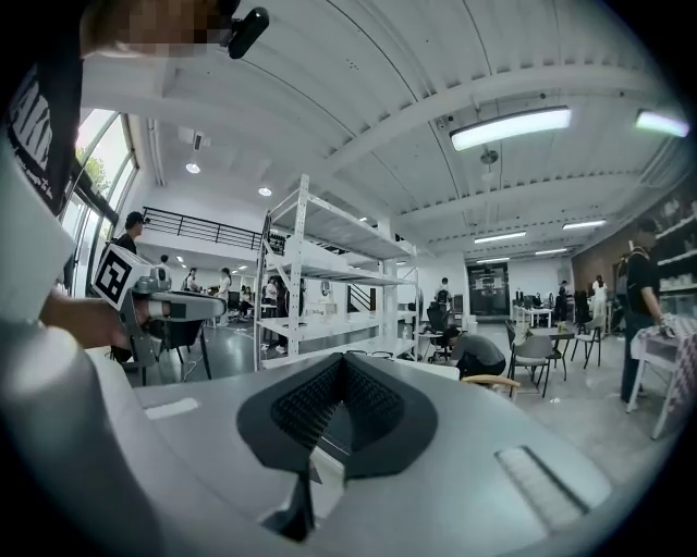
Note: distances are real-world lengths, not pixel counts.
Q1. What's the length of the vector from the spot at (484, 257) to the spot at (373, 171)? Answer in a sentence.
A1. The distance is about 16.1 ft.

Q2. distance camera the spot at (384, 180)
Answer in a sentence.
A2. That's 7.3 ft.

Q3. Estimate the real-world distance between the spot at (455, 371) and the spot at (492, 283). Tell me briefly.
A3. Just about 20.1 ft.

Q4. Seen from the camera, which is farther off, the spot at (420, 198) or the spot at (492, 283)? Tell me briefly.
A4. The spot at (492, 283).

